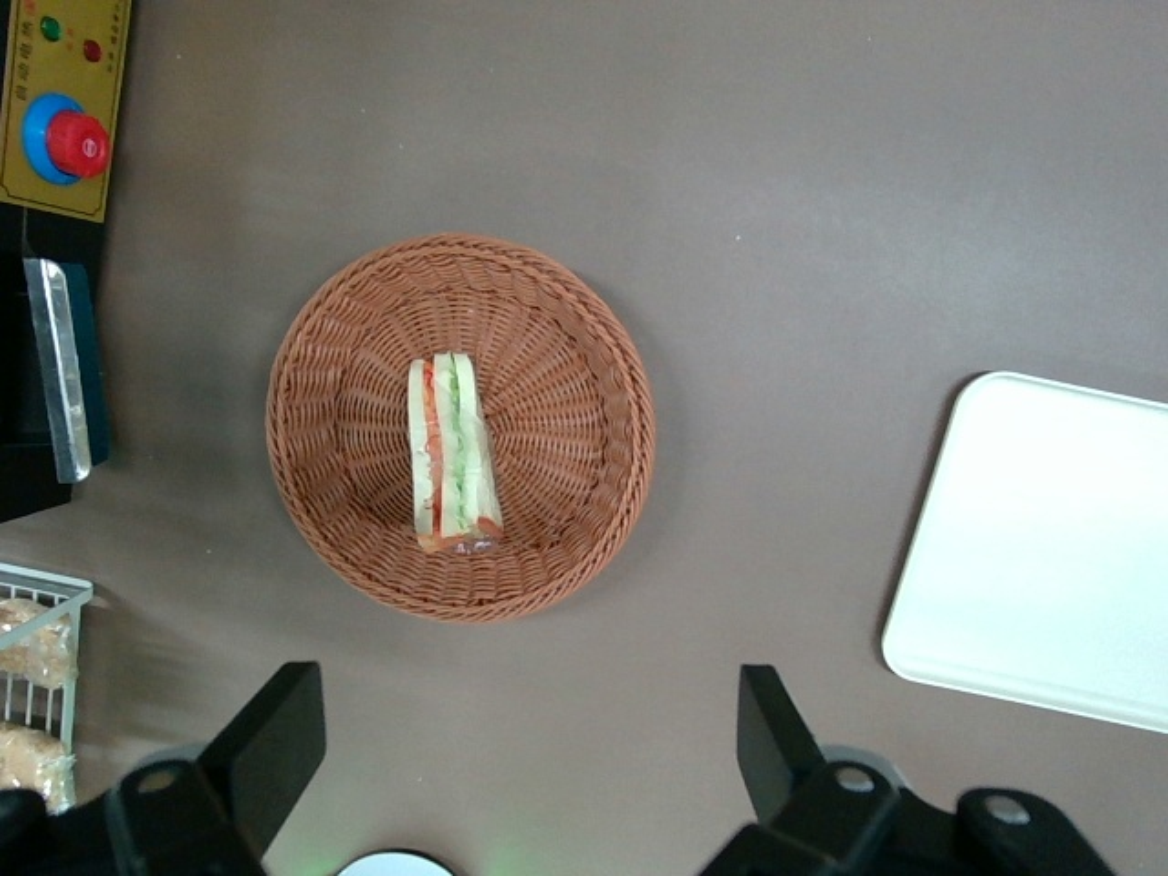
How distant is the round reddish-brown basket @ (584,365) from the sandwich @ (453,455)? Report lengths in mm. 127 mm
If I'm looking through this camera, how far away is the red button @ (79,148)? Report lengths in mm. 500 mm
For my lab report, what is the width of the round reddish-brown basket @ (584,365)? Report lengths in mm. 295 mm
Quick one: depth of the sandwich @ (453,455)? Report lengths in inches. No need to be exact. 19 in
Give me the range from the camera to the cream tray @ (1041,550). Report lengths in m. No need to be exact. 0.57 m
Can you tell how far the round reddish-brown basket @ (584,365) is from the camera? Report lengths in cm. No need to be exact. 55 cm
